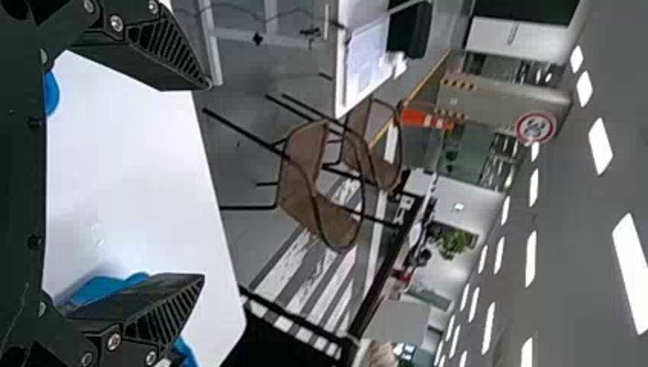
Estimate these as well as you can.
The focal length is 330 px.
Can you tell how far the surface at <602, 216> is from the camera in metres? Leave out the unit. 3.79
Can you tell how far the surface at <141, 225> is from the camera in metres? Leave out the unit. 0.46
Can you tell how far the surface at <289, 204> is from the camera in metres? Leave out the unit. 1.62
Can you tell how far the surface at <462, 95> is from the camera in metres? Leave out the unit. 7.49
